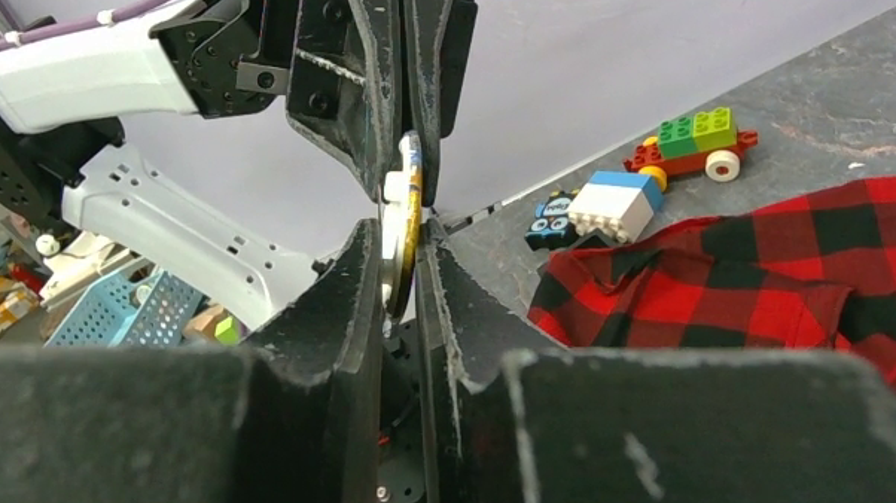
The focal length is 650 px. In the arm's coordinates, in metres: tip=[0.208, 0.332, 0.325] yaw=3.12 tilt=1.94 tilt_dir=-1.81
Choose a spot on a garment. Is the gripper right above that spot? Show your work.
Garment: at (877, 268)
Spot straight below the gripper: (400, 230)
Gap right in the picture ≈ 0.185 m
Gap up in the picture ≈ 0.223 m, after correcting for the viewing angle (in raw pixels, the point is below the landing spot)
Picture right, in the arm's axes = (cos(yaw), sin(yaw)) = (cos(3.12), sin(3.12)) = (-1.000, 0.022)
Picture up, in the arm's axes = (-sin(yaw), cos(yaw)) = (-0.022, -1.000)
Move = gap right * picture right + gap up * picture up = 0.185 * (-1.000, 0.022) + 0.223 * (-0.022, -1.000) = (-0.190, -0.219) m
New position = tip + move = (0.208, 0.332) + (-0.190, -0.219) = (0.018, 0.113) m
Length of the move = sqrt((-0.190)^2 + (-0.219)^2) = 0.290 m
Lined up (within 0.02 m)? 0.290 >= 0.02, so no
